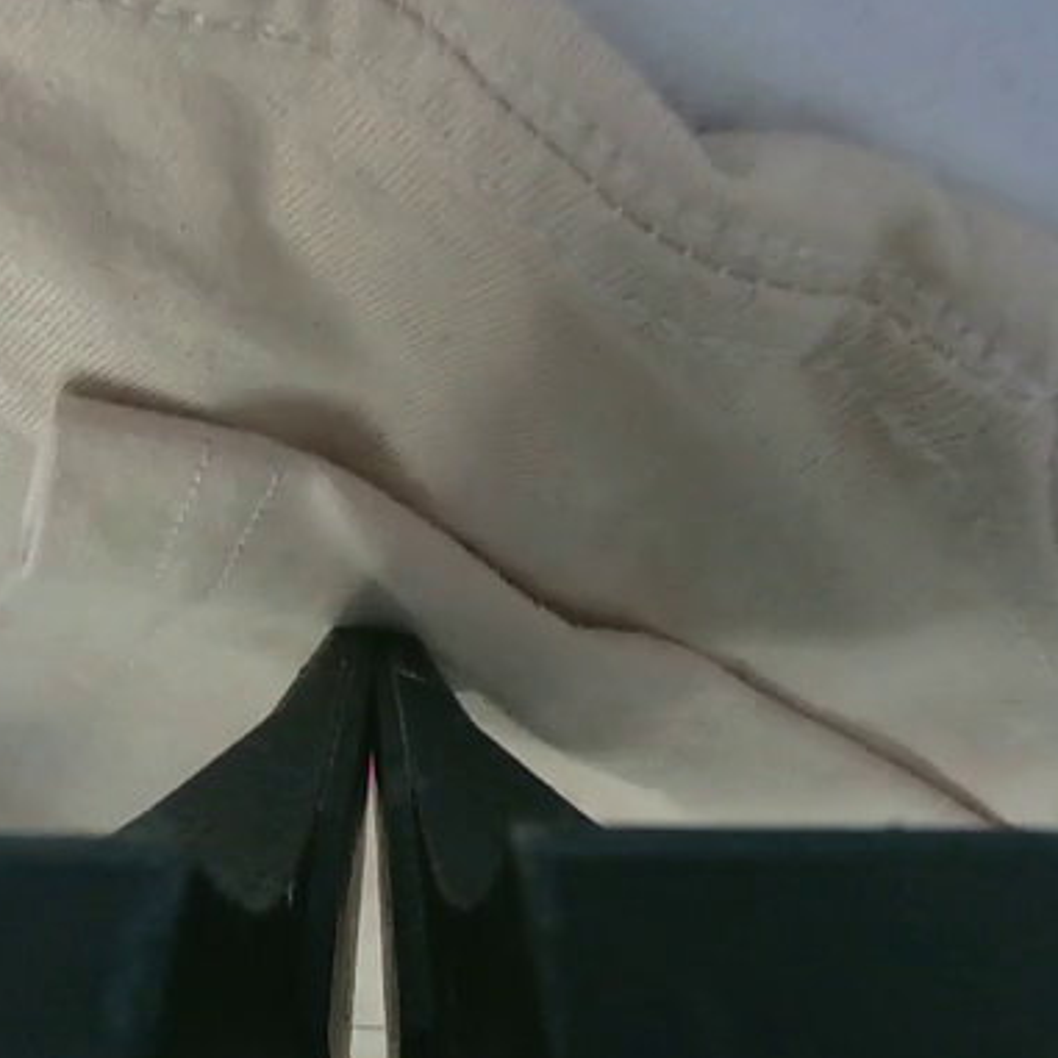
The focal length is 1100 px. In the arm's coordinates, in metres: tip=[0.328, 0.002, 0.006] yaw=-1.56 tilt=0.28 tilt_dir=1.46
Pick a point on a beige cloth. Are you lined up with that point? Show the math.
Beige cloth: at (76, 284)
Spot straight below the gripper: (372, 655)
Error right in the picture ≈ -0.030 m
Error up in the picture ≈ 0.056 m
Picture right, in the arm's axes = (cos(yaw), sin(yaw)) = (cos(-1.56), sin(-1.56)) = (0.011, -1.000)
Picture up, in the arm's axes = (-sin(yaw), cos(yaw)) = (1.000, 0.011)
Move = error right * picture right + error up * picture up = -0.030 * (0.011, -1.000) + 0.056 * (1.000, 0.011) = (0.056, 0.031) m
New position = tip + move = (0.328, 0.002) + (0.056, 0.031) = (0.384, 0.033) m
Length of the move = sqrt(0.056^2 + 0.031^2) = 0.064 m
Lined up (within 0.02 m)? 0.064 >= 0.02, so no
